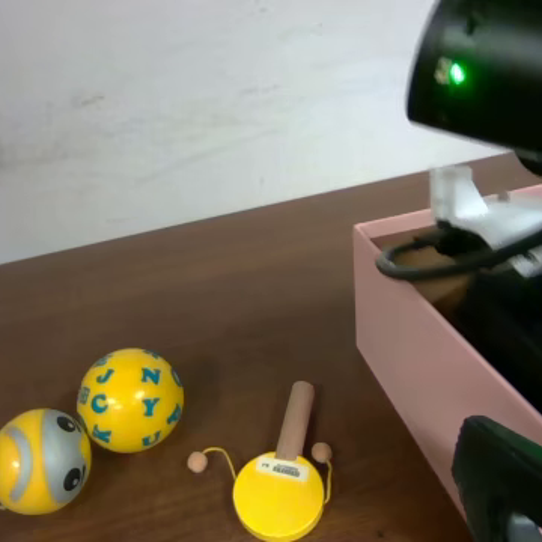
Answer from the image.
Any idea how wide the ball at (x=130, y=392) is, in centimeters? Answer: The ball at (x=130, y=392): about 6.2 cm.
I want to know how far the wooden handle is from the camera. Report lengths in centimeters. Answer: It's 31.4 cm away.
Taking depth into account, what's the distance between the wooden handle at (x=301, y=396) and the ball at (x=130, y=392), in centimeters? Answer: About 10.9 cm apart.
Estimate the camera's range to the ball at (x=130, y=392). Report lengths in centimeters. Answer: Somewhere near 28.1 cm.
